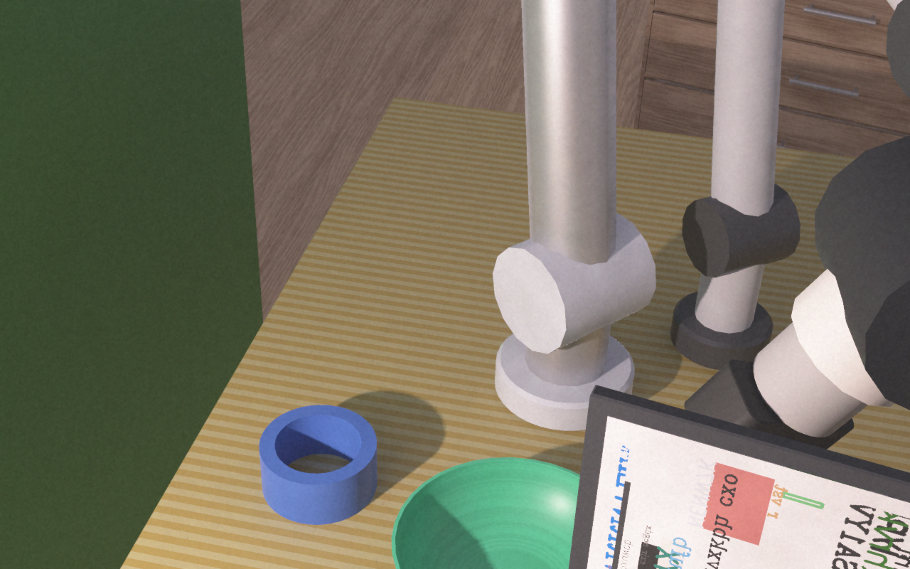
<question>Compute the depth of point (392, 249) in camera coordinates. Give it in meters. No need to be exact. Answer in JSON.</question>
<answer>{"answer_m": 1.4}</answer>
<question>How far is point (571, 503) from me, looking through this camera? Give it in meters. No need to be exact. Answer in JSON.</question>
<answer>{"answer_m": 1.1}</answer>
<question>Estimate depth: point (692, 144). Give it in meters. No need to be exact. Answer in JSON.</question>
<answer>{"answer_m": 1.7}</answer>
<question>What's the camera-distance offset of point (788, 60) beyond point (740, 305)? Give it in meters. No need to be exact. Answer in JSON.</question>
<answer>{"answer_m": 1.3}</answer>
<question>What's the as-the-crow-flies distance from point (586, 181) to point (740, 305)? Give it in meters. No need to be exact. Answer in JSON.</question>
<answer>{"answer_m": 0.3}</answer>
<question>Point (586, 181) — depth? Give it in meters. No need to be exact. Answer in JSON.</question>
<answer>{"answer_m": 1.1}</answer>
